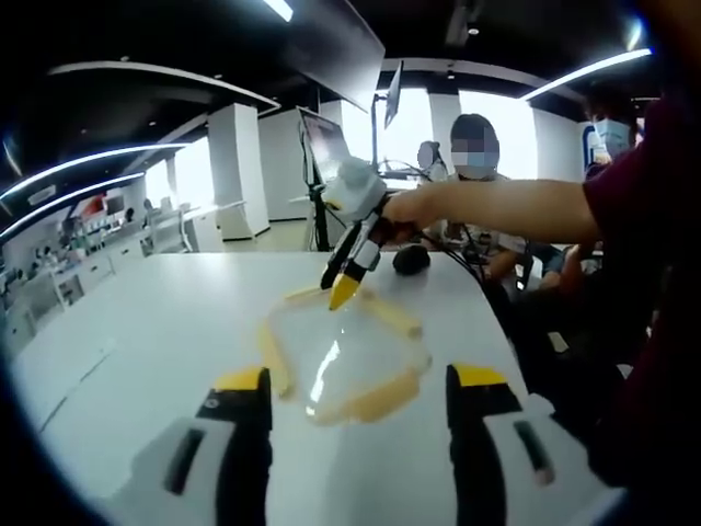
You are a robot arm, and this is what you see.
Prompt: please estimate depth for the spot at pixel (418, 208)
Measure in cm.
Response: 30.7 centimeters

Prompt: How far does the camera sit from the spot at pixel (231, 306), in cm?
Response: 34.3 centimeters

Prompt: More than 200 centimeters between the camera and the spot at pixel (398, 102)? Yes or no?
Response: no

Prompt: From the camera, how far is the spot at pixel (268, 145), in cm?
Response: 418.9 centimeters

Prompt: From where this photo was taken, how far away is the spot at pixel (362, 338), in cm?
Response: 26.5 centimeters

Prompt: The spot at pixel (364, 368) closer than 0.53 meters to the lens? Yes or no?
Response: yes

